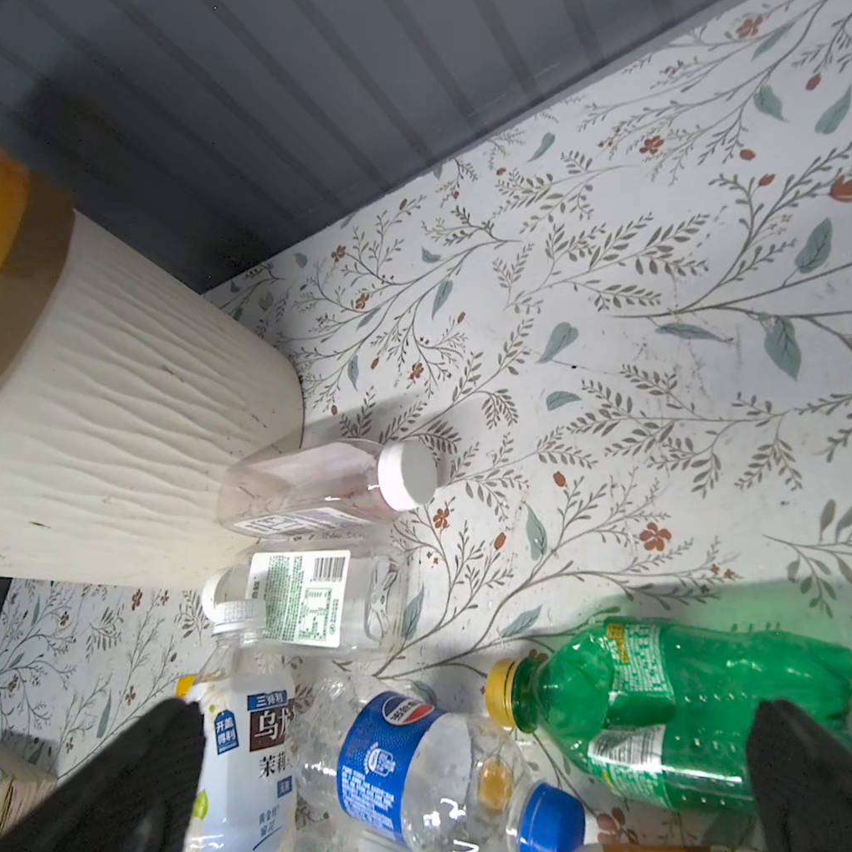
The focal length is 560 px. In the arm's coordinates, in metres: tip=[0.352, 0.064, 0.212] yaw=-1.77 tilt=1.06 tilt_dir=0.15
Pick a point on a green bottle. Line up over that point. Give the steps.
Green bottle: pixel (685, 701)
Going straight down, the gripper lands at: (697, 737)
Offset right in the image ≈ -0.003 m
Offset up in the image ≈ 0.012 m
Image right, in the arm's axes = (cos(yaw), sin(yaw)) = (cos(-1.77), sin(-1.77)) = (-0.198, -0.980)
Image up, in the arm's axes = (-sin(yaw), cos(yaw)) = (0.980, -0.198)
Move = offset right × image right + offset up × image up = -0.003 × (-0.198, -0.980) + 0.012 × (0.980, -0.198) = (0.012, 0.001) m
Goal = tip + move = (0.352, 0.064) + (0.012, 0.001) = (0.364, 0.065) m
Distance to move = √(0.012² + 0.001²) = 0.012 m
Lined up before the move (within 0.02 m)? 0.012 < 0.02, so yes
